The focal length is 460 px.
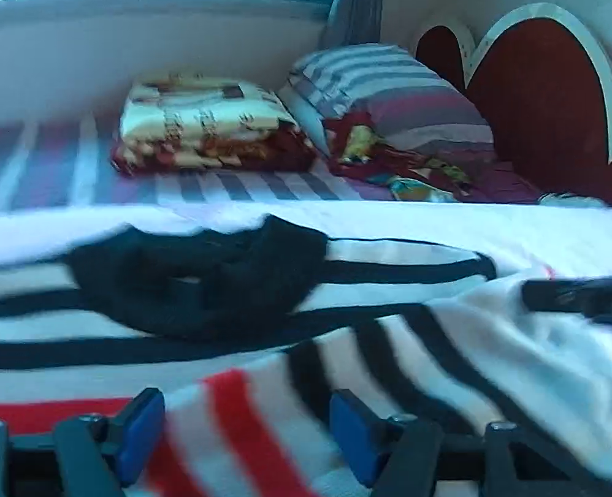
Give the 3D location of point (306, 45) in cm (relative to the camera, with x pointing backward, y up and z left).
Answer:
(-164.9, 79.3, -2.0)

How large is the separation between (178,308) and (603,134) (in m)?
1.326

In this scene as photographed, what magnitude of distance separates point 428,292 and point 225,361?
132mm

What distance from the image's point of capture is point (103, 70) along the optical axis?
138.4cm

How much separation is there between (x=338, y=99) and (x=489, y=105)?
1.950 feet

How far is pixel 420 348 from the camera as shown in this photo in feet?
0.671

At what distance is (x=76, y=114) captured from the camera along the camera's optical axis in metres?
1.409

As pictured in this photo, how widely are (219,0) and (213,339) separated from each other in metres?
1.592

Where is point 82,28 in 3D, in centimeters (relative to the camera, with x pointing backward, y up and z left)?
(-129.0, 77.6, 73.3)

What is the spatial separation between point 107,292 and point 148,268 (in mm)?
30

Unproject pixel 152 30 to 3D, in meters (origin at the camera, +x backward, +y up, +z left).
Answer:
(-1.400, 0.779, 0.512)

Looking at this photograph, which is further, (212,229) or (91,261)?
(212,229)

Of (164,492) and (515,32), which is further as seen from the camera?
(515,32)

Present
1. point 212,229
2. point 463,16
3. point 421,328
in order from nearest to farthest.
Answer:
point 421,328 < point 212,229 < point 463,16

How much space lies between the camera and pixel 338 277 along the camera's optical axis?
10.53 inches

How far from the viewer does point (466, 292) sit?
9.79 inches

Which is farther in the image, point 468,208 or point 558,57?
point 558,57

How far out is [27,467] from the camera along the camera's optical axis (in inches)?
2.98

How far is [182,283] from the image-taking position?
240 mm

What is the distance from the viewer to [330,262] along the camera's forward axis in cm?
27.8

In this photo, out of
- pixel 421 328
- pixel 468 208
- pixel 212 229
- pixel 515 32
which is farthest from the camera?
pixel 515 32

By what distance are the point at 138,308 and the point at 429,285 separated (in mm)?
170

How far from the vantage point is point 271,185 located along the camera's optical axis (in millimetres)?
1062
